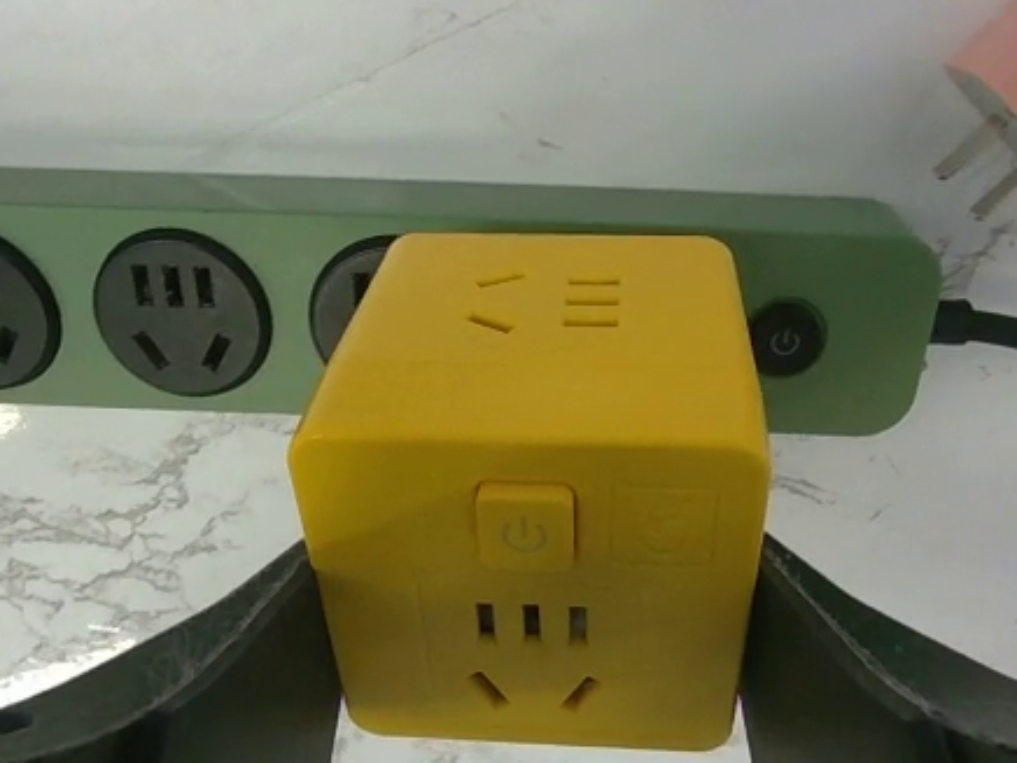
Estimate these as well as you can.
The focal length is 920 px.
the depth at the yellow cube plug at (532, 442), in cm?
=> approx. 10.7 cm
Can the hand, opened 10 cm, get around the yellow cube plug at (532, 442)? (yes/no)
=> yes
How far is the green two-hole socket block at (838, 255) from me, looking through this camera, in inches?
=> approx. 7.1 in
